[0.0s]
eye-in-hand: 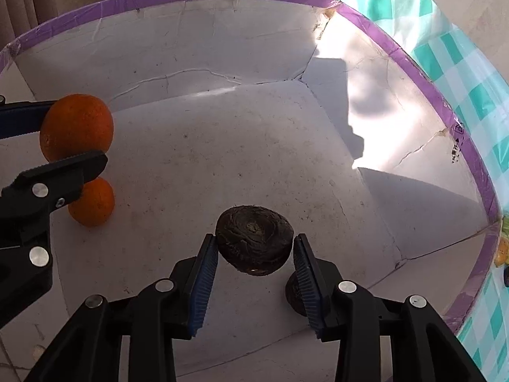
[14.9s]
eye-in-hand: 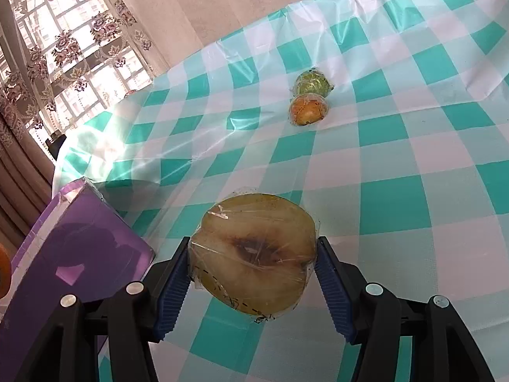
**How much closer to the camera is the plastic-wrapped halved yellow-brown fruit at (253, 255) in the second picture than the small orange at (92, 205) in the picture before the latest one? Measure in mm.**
31

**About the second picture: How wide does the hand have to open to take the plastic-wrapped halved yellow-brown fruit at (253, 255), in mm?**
60

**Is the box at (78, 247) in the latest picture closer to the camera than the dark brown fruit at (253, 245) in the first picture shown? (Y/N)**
N.

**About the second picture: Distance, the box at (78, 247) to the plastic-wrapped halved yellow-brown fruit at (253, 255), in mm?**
189

